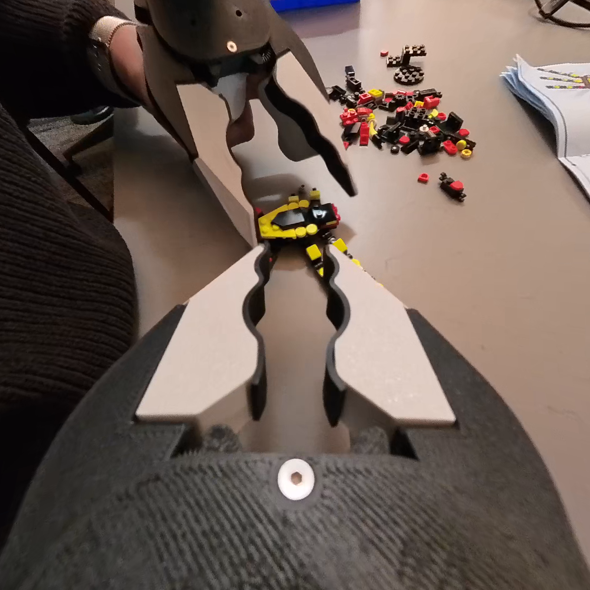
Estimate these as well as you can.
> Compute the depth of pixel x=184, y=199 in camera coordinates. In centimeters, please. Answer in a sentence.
Relative to the camera, pixel x=184, y=199 sits at a depth of 25.9 cm.
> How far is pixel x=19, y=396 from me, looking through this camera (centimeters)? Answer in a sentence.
In this image, the depth of pixel x=19, y=396 is roughly 13.5 cm.
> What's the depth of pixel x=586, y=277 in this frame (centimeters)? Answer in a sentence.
Along the camera's viewing axis, pixel x=586, y=277 is 19.6 cm out.
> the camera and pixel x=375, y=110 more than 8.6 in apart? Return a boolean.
true
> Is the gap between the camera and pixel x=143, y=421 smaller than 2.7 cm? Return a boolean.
false
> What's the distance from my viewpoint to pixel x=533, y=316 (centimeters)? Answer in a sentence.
The estimated depth of pixel x=533, y=316 from the camera is 18.8 cm.
